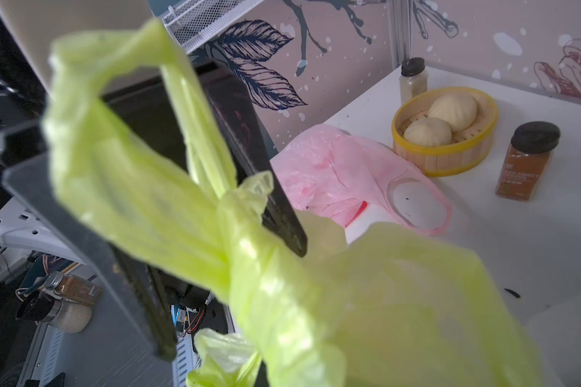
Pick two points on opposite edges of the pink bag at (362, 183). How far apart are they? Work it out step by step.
Actual size ≈ 18.3 cm
Edges: (348, 224), (377, 142)
Size in the image = √((377 − 348)² + (224 − 142)²) = 87 px
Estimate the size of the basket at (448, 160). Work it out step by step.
Actual size ≈ 16.8 cm
Edges: (442, 88), (448, 175)
Size in the image = √((448 − 442)² + (175 − 88)²) = 87 px
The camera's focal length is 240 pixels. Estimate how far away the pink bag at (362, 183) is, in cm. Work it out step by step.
Distance from the camera = focal length × actual size ÷ size in the image = 240 × 18.3 ÷ 87 = 50.5 cm
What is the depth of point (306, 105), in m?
0.720
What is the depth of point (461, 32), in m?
0.567
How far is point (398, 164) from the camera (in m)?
0.465
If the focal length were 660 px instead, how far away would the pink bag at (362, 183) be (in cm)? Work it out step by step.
Distance from the camera = focal length × actual size ÷ size in the image = 660 × 18.3 ÷ 87 = 138.8 cm
